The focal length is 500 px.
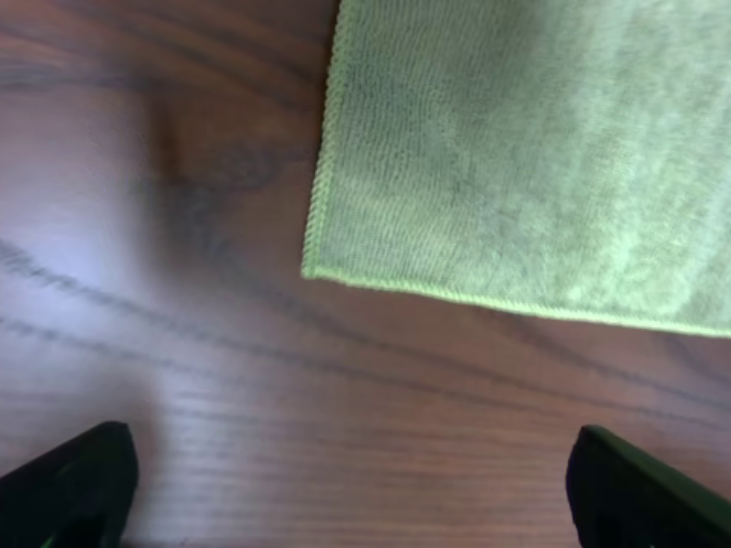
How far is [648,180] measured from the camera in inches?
7.79

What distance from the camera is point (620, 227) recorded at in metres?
0.202

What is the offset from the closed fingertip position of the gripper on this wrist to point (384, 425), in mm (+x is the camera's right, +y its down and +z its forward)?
(12, 27, 103)

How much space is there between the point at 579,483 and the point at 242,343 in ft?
0.369

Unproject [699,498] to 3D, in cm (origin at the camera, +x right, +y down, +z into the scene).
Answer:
(4.4, 3.0, 6.7)

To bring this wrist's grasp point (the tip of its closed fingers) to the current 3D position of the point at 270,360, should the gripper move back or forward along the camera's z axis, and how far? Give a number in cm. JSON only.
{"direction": "forward", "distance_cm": 7.9}

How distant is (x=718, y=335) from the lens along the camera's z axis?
0.787 ft

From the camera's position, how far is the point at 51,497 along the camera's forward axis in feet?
0.225

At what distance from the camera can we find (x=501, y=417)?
21.6cm

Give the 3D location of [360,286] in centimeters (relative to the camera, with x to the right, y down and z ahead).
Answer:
(-0.2, 0.5, 17.5)

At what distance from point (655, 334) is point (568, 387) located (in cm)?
4.8

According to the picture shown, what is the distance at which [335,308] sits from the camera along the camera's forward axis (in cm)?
17.5

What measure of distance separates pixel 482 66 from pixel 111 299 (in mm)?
139

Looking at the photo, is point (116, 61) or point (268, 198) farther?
point (268, 198)

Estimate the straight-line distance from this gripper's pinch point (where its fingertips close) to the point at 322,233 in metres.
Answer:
0.084

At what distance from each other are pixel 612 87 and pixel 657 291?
9.3 cm

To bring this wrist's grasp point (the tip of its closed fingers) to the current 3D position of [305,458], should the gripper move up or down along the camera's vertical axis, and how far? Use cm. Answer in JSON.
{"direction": "down", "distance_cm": 3.8}

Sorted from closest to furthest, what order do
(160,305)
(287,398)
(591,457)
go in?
(591,457) < (160,305) < (287,398)

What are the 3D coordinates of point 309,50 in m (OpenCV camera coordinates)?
(-0.016, -0.066, 0.145)

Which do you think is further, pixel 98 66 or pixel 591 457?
pixel 98 66

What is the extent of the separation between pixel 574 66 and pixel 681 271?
10.7cm

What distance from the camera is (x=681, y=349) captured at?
0.780ft

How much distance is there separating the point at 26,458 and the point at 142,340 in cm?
5.6

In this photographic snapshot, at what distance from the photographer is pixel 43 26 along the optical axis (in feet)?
0.403

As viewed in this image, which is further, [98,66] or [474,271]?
[474,271]

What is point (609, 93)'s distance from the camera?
18.0cm

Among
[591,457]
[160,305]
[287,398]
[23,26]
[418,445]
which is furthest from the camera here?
[418,445]
